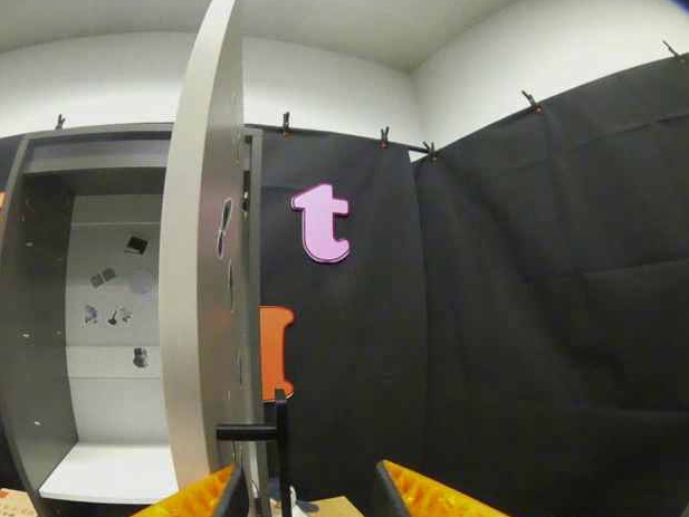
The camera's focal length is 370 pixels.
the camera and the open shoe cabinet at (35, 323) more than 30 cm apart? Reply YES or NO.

YES.

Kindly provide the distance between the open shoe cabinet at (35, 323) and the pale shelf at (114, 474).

Roughly 31.7 cm.

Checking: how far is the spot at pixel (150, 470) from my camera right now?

Roughly 44.3 cm.

